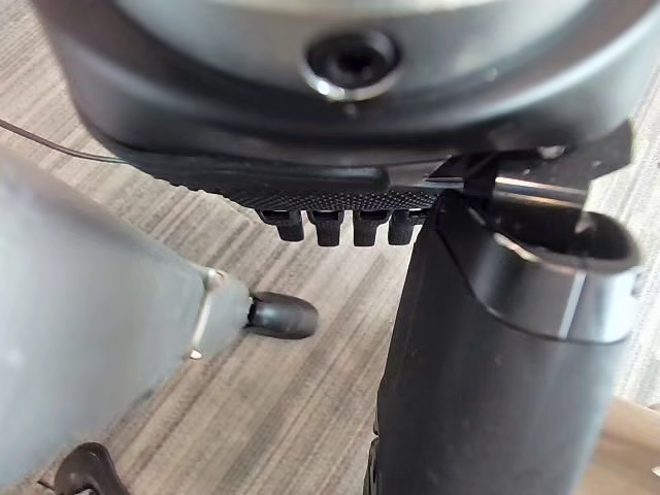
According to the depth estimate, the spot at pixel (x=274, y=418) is 0.503 m from the camera.
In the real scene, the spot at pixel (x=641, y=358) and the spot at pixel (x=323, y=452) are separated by 0.647 m, point to point.
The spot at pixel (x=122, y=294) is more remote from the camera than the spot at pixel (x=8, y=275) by 0.052 m.
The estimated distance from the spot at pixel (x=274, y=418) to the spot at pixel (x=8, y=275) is 0.478 m.
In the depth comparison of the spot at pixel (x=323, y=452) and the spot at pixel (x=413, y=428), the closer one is the spot at pixel (x=413, y=428).
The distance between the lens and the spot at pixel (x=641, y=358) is 0.606 m.
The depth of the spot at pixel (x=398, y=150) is 0.054 m.
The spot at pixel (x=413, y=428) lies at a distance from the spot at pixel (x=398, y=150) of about 0.055 m.
